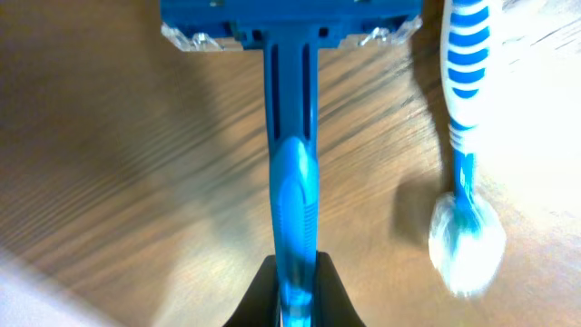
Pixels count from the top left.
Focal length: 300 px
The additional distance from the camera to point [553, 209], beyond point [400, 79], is 1 in.
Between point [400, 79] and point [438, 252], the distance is 3 in.
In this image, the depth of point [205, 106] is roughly 4 in.
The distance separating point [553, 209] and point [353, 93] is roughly 4 in.
